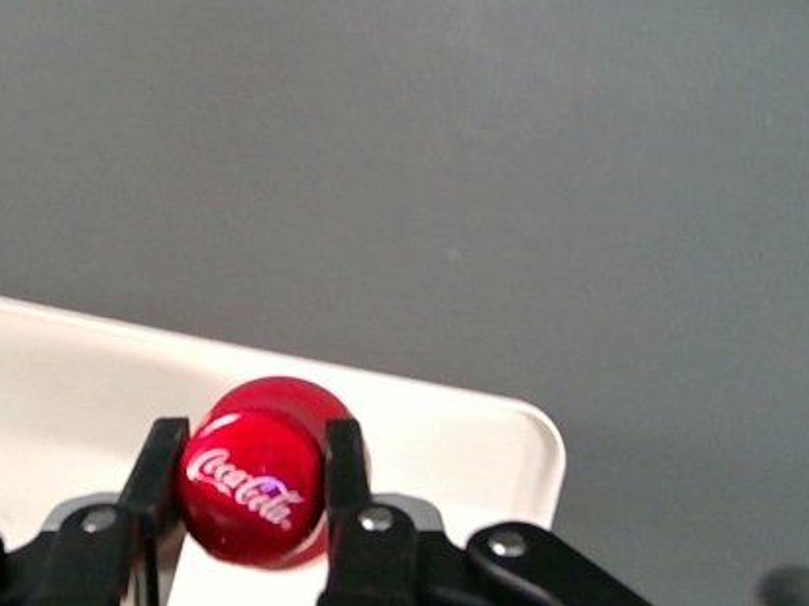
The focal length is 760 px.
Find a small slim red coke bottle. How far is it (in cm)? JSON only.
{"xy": [252, 463], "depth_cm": 13.7}
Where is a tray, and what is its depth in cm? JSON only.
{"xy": [24, 404], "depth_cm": 42.9}
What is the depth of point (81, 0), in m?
0.416
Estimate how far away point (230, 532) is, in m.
0.136
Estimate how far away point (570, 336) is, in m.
0.440
